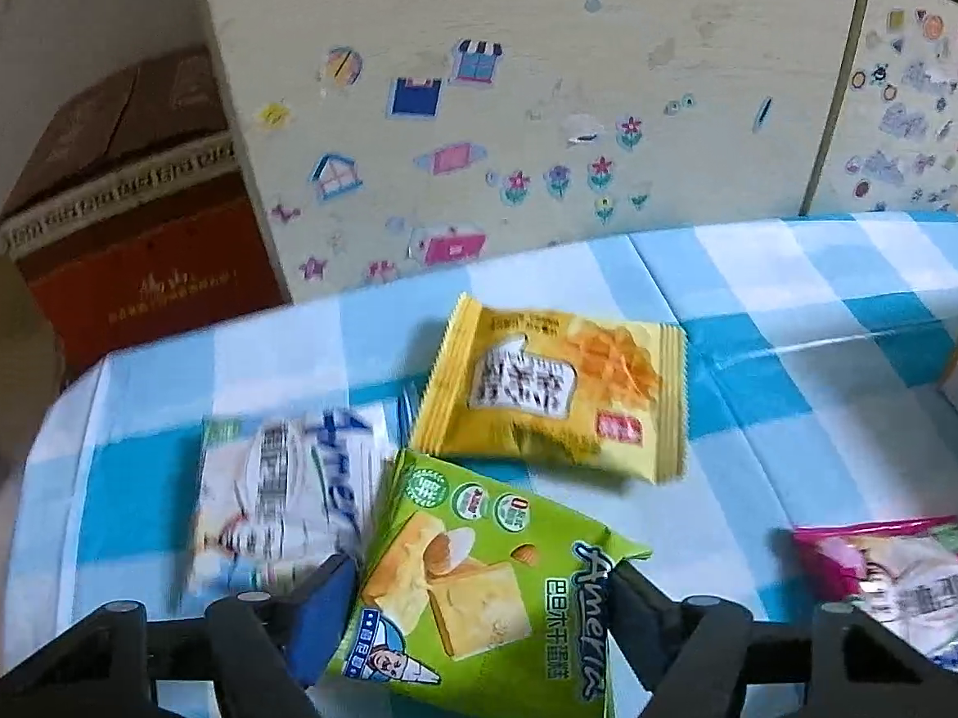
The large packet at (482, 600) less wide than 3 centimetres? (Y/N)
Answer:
N.
